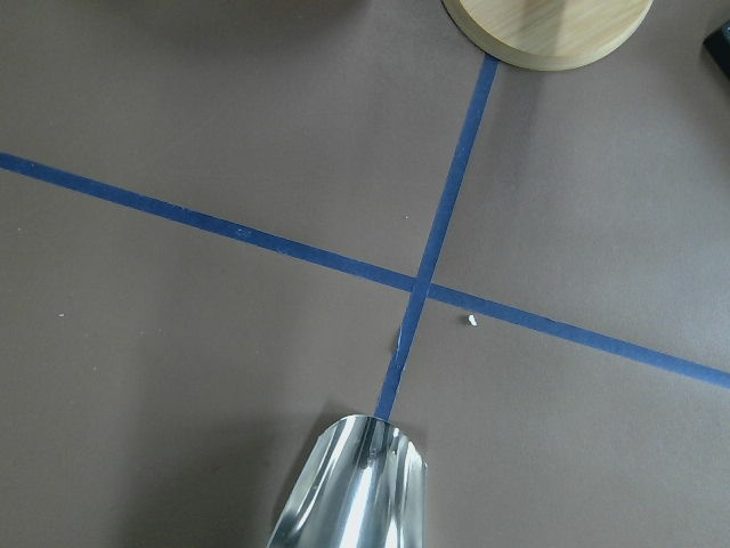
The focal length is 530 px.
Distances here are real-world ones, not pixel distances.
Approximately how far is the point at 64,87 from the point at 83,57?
23 millimetres

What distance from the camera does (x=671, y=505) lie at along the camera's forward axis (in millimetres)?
349

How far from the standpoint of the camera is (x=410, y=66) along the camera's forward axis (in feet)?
1.126

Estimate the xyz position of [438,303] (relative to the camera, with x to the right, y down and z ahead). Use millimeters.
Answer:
(47, 20, 343)

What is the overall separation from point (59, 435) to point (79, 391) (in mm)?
31

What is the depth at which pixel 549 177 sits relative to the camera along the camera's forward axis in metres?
0.347

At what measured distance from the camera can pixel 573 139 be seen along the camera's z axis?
34.7cm

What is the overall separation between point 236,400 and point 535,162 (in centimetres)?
24.8

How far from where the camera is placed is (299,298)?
1.115 feet

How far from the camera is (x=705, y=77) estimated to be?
1.152 feet

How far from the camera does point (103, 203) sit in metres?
0.335

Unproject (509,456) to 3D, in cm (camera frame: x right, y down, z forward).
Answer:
(9.3, 12.0, 34.5)

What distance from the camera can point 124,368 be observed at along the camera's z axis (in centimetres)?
33.5

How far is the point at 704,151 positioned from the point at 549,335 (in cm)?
16.1

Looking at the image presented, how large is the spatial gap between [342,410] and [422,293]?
0.091 metres

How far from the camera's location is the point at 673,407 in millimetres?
349

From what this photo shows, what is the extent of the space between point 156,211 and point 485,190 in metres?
0.212

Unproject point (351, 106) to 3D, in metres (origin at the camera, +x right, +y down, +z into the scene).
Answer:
(-0.009, -0.107, 0.342)
